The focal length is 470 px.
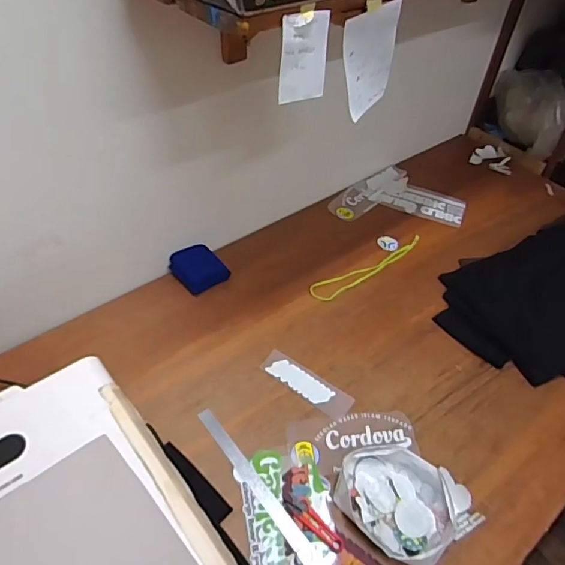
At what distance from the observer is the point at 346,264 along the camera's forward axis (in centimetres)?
121.3

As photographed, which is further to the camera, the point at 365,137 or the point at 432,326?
the point at 365,137

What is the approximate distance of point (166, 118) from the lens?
1005mm

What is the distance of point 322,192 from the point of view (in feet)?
4.553

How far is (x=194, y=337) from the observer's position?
1.040m

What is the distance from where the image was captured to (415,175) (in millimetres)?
1517

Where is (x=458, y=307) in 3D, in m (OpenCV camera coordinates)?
(0.426, 0.062, 1.144)

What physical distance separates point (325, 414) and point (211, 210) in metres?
0.564

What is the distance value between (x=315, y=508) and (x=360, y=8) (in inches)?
30.69

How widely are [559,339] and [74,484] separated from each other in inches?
44.28

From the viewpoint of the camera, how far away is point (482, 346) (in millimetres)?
1069

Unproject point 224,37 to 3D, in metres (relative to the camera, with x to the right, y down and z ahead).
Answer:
(-0.109, -0.457, 0.883)

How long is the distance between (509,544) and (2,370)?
3.289ft

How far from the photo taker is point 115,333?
1045 mm

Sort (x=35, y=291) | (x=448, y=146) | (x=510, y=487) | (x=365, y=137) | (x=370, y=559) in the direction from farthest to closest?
(x=448, y=146) → (x=365, y=137) → (x=35, y=291) → (x=510, y=487) → (x=370, y=559)

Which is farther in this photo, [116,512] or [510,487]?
[510,487]

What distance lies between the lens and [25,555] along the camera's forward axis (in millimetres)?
199

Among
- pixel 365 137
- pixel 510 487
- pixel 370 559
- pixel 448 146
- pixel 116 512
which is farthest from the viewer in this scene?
pixel 448 146

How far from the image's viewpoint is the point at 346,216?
4.484 ft

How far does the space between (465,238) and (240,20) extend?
0.969 meters

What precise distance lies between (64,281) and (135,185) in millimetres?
260

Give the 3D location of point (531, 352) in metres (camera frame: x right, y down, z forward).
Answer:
(0.543, 0.153, 1.030)

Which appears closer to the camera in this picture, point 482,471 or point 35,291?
point 482,471
